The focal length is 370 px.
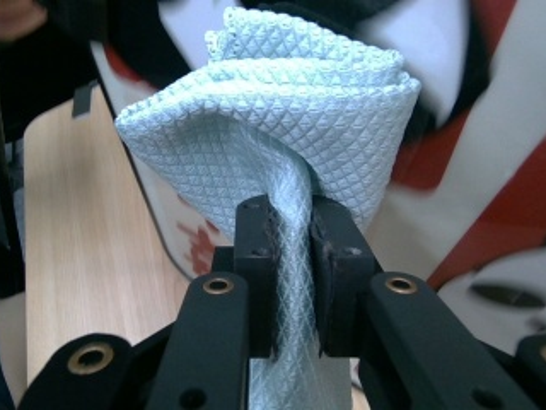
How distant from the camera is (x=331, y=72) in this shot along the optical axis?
0.08 metres

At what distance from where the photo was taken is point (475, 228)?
0.10 m

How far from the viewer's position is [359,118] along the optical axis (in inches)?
3.08

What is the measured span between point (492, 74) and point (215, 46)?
0.06m

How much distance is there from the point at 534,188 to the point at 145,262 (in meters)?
0.26

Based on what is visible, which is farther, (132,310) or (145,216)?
(145,216)

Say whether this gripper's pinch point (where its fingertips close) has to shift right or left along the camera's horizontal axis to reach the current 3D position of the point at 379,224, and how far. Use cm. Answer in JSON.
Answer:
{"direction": "right", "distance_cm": 2.5}

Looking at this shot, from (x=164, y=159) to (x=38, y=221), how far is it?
0.30m

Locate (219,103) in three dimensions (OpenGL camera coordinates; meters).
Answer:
(-0.012, 0.023, -0.083)

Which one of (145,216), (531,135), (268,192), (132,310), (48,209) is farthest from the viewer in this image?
(48,209)

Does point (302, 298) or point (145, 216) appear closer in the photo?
point (302, 298)

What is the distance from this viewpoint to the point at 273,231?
87mm

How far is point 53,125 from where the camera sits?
389 millimetres

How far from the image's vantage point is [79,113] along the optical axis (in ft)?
1.27

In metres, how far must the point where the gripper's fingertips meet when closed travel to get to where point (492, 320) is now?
0.07

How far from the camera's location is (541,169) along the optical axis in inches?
3.12

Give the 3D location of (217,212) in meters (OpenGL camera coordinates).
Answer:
(-0.016, -0.002, -0.107)

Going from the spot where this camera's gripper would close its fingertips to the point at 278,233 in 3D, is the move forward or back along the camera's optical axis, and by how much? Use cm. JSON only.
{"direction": "back", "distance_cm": 2.3}

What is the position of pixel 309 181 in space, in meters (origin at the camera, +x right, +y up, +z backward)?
(0.009, 0.006, -0.094)

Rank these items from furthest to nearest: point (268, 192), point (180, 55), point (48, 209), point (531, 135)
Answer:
1. point (48, 209)
2. point (180, 55)
3. point (268, 192)
4. point (531, 135)

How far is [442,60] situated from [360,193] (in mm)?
33

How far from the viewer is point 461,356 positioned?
54mm

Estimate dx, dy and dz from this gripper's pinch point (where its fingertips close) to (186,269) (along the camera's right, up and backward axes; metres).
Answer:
(-0.062, -0.035, -0.135)

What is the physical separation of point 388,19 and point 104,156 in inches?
13.08

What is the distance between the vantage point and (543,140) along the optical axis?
75 millimetres

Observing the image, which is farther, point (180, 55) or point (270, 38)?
point (180, 55)

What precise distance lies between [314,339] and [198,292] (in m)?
0.03
